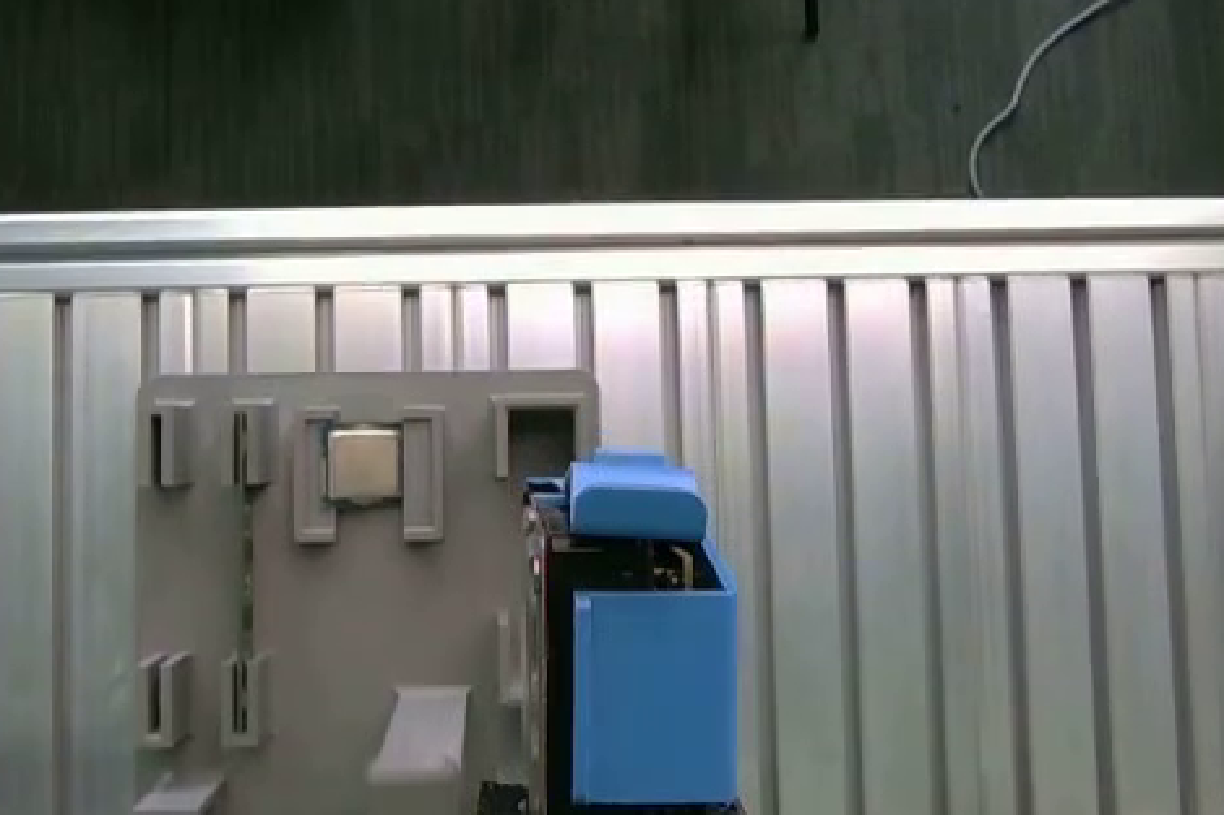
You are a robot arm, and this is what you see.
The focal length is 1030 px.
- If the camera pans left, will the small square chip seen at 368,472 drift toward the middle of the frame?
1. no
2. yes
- 2
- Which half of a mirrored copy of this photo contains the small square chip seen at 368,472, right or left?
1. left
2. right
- 2
